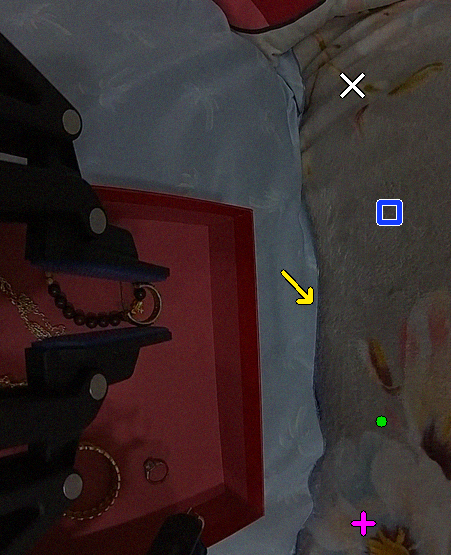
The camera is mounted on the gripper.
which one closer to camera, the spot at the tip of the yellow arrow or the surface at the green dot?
The surface at the green dot.

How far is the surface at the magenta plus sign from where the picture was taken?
About 24.6 centimeters.

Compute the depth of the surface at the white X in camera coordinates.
About 31.8 centimeters.

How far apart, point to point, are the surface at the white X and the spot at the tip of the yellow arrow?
About 26.1 centimeters.

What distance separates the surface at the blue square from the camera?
About 28.1 centimeters.

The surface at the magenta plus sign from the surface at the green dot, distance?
About 12.0 centimeters.

